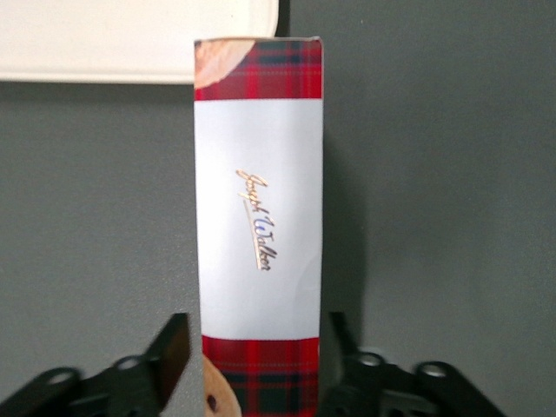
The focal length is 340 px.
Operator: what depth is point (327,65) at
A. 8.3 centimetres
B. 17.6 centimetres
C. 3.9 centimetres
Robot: B
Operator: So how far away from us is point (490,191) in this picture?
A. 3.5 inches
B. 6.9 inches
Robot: B
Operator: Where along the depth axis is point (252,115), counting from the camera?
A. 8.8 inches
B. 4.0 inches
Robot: B
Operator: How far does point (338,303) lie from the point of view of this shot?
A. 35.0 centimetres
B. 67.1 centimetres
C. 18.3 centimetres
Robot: C
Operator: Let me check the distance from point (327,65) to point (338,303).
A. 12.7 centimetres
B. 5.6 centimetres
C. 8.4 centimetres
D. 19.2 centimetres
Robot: A
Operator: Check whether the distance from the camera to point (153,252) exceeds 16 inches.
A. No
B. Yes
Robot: A
